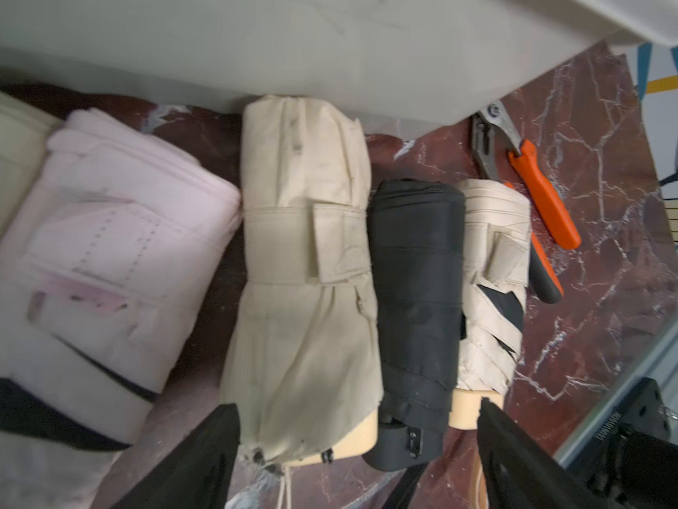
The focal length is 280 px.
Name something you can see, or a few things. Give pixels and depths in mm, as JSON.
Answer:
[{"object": "black folded umbrella", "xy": [415, 286], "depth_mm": 158}, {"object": "beige folded umbrella", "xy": [305, 273], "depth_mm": 125}, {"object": "orange-handled steel pliers", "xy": [538, 198], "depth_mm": 258}, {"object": "pale pink folded umbrella", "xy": [95, 264], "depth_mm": 105}]

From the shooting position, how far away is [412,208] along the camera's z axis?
0.536ft

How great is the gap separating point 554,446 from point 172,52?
0.379 meters

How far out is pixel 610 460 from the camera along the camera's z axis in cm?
25.6

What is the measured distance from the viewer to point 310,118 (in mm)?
127

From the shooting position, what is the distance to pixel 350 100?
5.77 inches

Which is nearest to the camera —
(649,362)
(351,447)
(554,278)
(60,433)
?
(60,433)

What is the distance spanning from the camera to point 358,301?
0.445 feet

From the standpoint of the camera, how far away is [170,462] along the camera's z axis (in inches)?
2.79

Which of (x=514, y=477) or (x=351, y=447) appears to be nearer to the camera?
(x=514, y=477)

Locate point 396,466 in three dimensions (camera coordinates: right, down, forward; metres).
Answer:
(0.032, 0.110, 0.156)

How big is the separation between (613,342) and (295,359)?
37.3 centimetres

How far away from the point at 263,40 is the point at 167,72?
0.163ft

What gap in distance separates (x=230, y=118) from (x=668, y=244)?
0.560 metres

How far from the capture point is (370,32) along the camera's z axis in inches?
3.79

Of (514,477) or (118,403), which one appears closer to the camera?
(514,477)

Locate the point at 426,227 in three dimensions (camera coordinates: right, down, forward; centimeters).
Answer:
(5.1, -1.4, 16.2)

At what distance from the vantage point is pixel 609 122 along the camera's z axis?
33.1 cm
